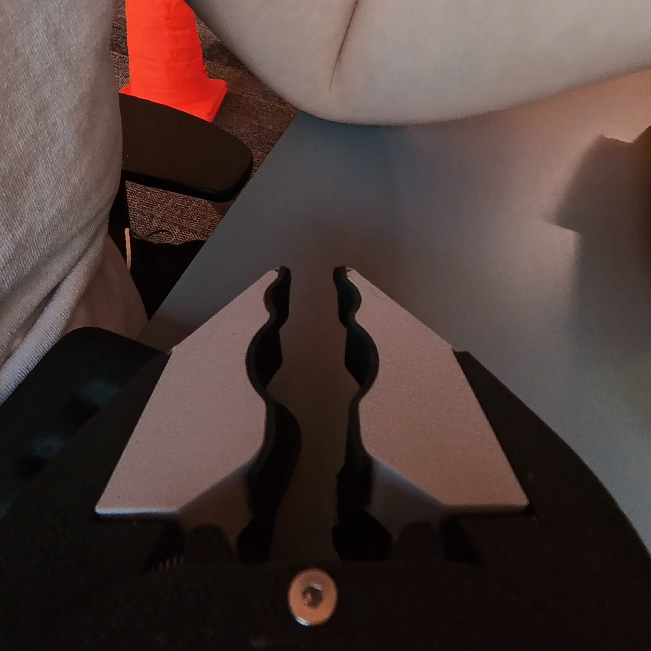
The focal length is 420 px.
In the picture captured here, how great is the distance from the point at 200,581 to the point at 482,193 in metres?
0.24

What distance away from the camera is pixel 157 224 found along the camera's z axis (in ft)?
3.64

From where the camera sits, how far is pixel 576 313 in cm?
20.4

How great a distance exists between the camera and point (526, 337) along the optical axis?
195 mm

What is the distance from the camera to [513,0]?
0.511ft

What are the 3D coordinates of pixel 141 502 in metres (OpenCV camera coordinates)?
(-0.029, 0.027, 0.066)

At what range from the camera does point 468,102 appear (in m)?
0.20

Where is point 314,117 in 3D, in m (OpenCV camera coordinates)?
(-0.007, -0.132, 0.258)

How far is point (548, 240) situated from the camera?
0.23m

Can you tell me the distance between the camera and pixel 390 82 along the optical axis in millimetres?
199

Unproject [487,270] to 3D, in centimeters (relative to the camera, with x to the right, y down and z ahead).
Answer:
(8.2, -2.9, 21.2)

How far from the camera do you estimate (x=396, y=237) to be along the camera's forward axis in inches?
8.53

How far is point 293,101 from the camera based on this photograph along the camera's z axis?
230mm
